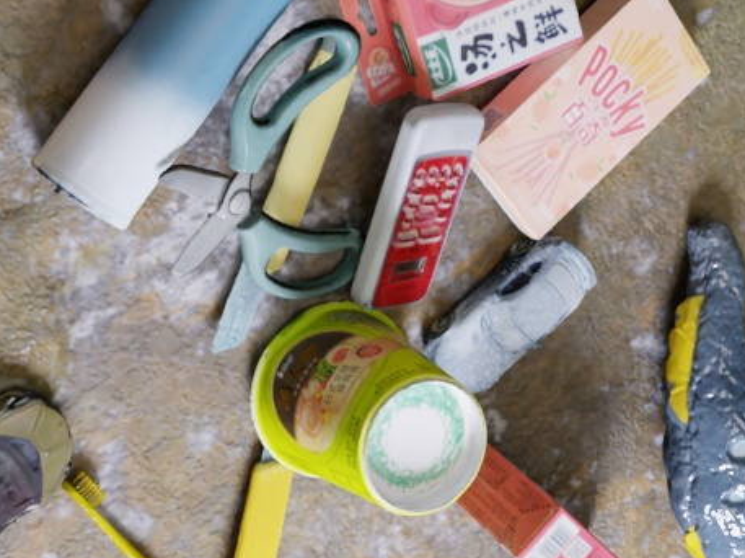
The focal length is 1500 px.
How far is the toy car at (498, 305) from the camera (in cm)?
94.3
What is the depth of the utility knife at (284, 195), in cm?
88.1
